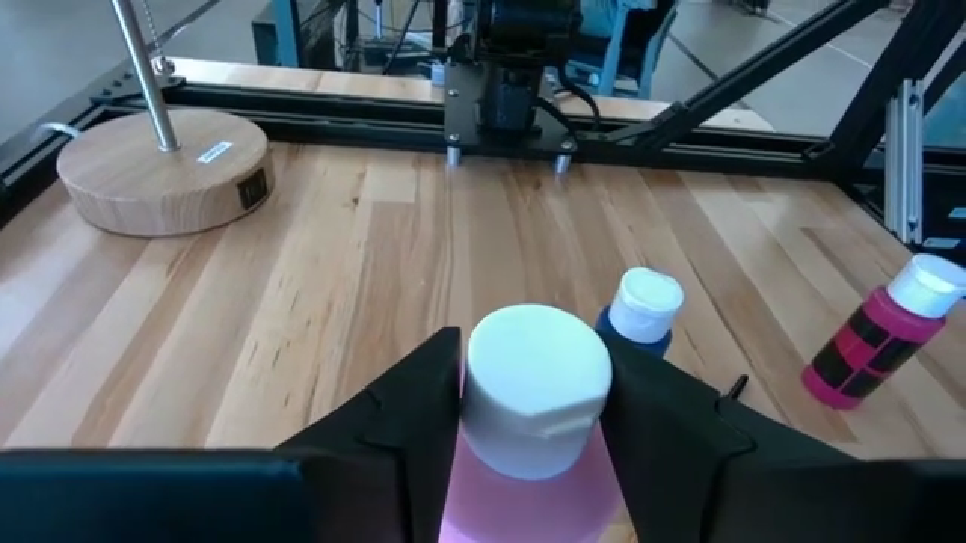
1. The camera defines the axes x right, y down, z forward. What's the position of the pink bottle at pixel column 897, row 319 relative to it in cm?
(21.3, 2.2, 25.0)
